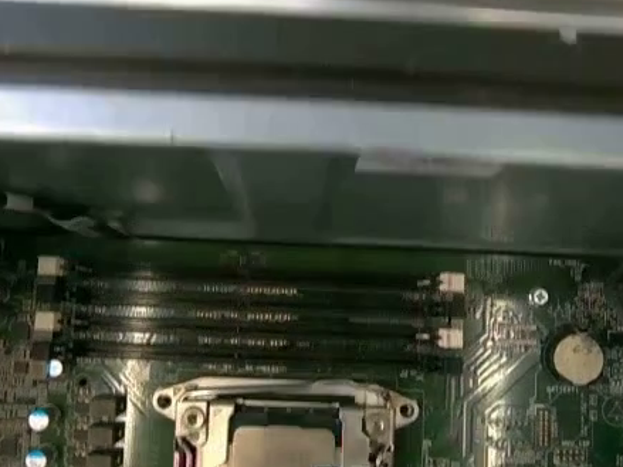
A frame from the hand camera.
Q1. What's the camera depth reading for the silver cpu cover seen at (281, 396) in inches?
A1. 8.3 in.

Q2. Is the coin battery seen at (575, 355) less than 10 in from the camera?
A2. yep

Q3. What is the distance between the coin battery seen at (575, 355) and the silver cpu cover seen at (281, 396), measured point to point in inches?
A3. I'd say 4.5 in.

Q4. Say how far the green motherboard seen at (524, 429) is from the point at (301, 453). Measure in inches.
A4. My estimate is 3.5 in.

